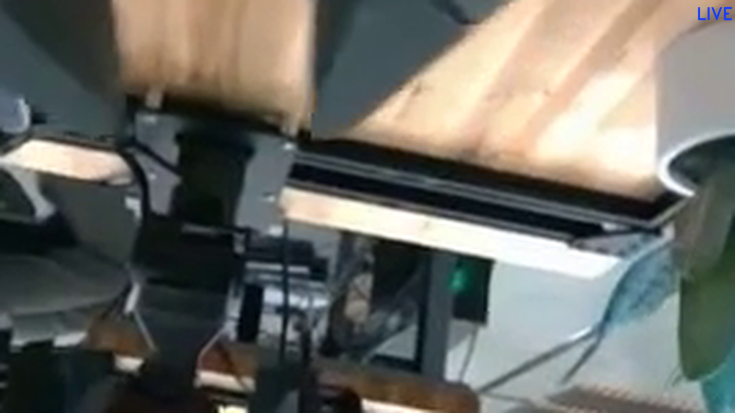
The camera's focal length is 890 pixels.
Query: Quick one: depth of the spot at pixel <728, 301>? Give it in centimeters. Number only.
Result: 46.6
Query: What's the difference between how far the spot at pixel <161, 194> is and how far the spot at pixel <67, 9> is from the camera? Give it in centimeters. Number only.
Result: 66.6
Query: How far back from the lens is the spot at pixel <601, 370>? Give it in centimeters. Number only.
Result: 417.9
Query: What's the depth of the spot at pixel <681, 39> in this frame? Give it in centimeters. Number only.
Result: 57.5
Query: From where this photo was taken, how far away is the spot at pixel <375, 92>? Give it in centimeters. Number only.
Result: 9.2
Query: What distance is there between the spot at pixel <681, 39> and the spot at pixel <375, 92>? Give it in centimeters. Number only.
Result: 52.7
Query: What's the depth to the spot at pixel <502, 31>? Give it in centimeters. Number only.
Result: 59.0
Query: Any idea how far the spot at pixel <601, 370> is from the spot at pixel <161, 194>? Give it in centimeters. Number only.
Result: 372.6
